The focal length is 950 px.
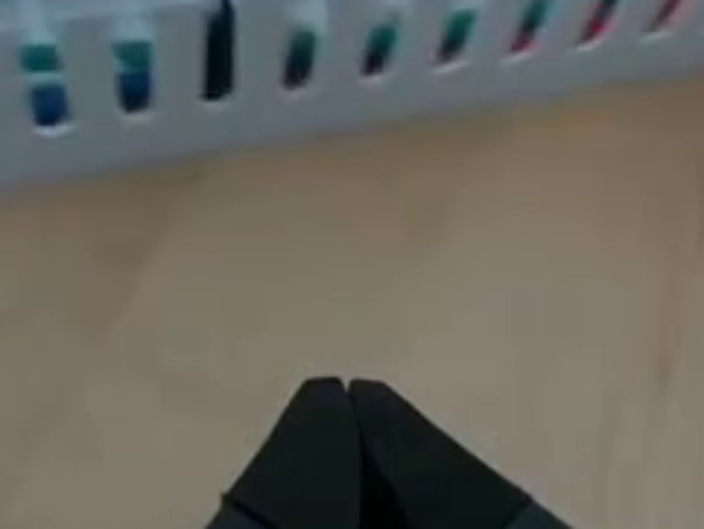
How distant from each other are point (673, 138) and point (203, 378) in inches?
4.15

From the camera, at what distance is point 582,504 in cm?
15.2

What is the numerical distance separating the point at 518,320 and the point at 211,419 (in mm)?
56

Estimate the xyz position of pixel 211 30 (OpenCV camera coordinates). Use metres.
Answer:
(-0.023, -0.038, 0.154)

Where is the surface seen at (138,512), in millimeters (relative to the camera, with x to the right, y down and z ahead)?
(-32, 37, 140)

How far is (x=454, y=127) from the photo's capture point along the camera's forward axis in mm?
187

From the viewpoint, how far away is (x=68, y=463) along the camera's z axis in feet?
0.468

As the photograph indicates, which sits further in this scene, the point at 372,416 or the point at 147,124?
the point at 147,124

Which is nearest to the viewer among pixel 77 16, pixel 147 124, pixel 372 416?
pixel 372 416

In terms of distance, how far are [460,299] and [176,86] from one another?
6.1 centimetres

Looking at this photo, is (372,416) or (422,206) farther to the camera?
(422,206)

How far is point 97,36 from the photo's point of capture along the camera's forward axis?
14.5 cm

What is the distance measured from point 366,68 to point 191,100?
3.3 cm

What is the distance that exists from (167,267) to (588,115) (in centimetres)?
9.0

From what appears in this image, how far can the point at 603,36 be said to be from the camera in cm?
18.6

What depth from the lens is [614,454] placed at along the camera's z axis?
0.515ft

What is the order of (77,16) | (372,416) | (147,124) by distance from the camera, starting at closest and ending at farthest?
(372,416), (77,16), (147,124)

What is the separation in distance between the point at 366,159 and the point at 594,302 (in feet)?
0.160

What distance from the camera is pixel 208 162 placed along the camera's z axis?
0.575 feet

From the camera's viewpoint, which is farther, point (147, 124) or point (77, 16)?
point (147, 124)

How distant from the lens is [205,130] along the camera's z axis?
0.559ft

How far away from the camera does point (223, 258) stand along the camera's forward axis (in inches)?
6.49

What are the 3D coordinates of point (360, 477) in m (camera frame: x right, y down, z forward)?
(0.001, 0.018, 0.081)
